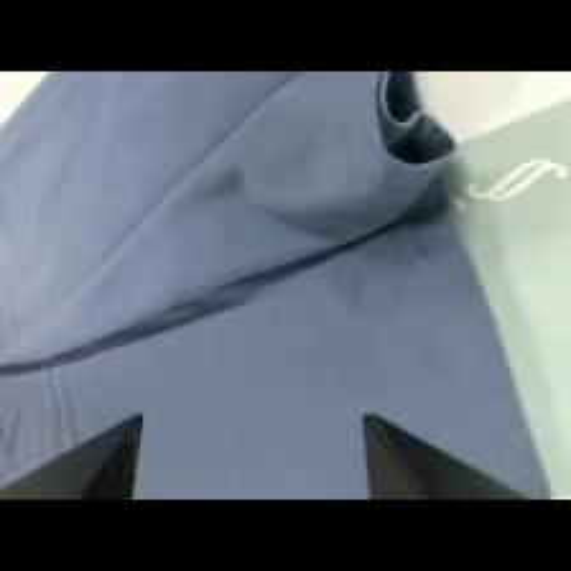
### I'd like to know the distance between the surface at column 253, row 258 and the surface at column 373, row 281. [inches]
approximately 2.5 inches

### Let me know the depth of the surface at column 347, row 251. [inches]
approximately 9.9 inches

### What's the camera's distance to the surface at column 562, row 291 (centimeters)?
approximately 19.7 centimeters

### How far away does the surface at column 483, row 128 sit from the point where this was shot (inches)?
approximately 7.9 inches

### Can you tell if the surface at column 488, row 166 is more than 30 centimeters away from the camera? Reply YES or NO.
NO

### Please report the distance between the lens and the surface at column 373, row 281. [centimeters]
approximately 24.6 centimeters

